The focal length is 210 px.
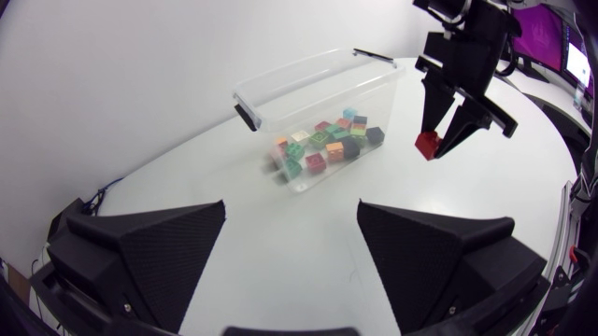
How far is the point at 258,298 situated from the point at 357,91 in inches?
13.02

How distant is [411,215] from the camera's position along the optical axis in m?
0.067

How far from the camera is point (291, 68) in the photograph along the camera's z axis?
41.1 cm

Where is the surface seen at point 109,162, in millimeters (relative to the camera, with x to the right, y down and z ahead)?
(-596, 35, 512)

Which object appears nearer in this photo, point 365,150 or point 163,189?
point 365,150

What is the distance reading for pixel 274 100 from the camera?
424 mm

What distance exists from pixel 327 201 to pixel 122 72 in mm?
612

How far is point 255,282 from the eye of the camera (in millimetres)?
272

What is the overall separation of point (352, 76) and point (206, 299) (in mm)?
531

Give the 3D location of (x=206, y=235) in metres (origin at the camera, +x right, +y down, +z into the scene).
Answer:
(-0.037, 0.037, 0.083)

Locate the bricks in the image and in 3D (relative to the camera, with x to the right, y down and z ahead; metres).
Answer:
[335,151], at (0.080, -0.001, 0.363)

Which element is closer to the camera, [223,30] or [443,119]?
[443,119]

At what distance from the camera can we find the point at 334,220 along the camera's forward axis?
32.8 cm

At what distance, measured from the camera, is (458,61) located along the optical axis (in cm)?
15.6

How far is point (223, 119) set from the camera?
662mm

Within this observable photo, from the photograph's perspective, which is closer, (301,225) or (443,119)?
(301,225)

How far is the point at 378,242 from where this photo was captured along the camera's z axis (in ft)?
0.267

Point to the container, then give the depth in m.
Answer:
(281, 85), 0.417 m

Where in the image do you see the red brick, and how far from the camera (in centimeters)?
(427,143), 22.2 centimeters

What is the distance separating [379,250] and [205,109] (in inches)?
25.15
